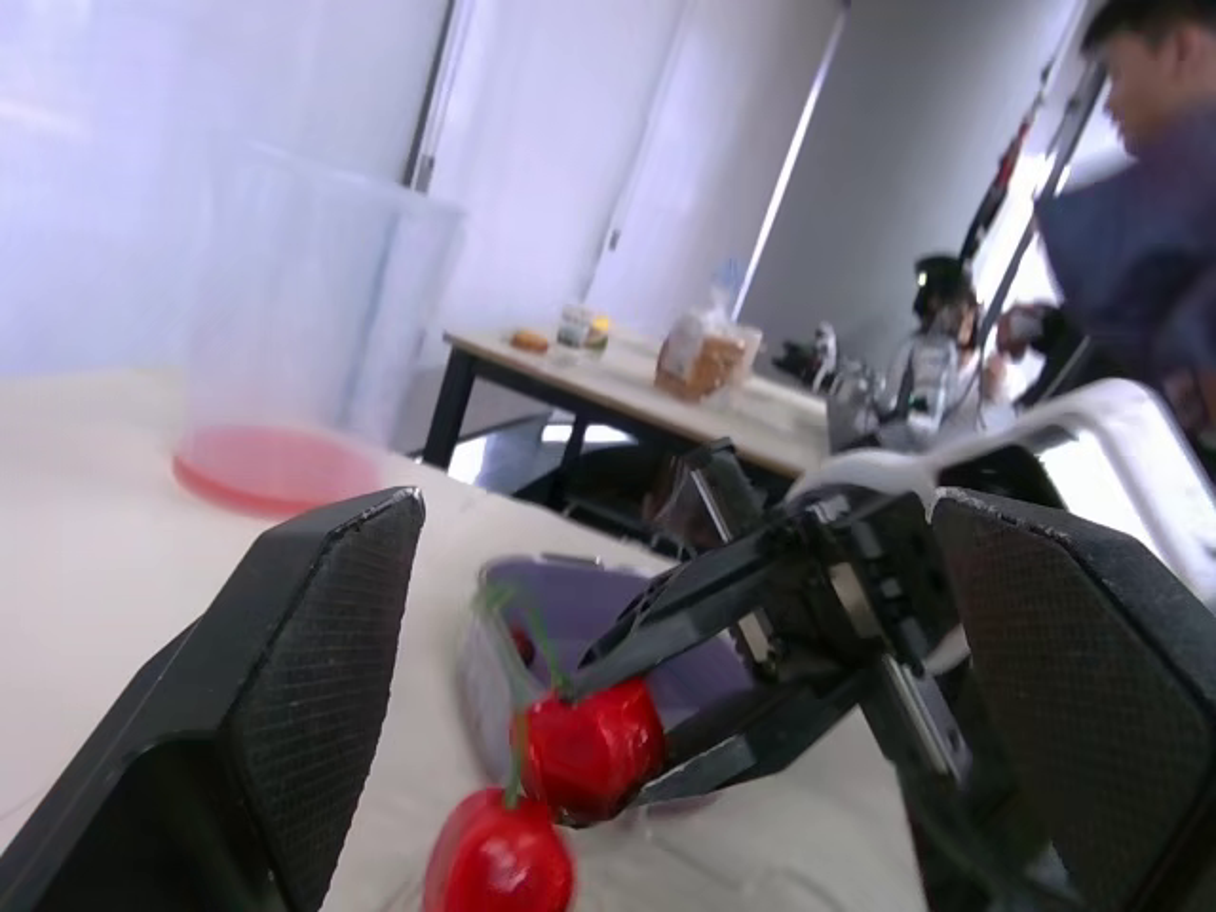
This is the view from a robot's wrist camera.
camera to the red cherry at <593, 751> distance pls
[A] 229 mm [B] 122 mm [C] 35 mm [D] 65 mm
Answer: B
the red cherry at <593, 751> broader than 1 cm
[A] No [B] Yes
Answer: B
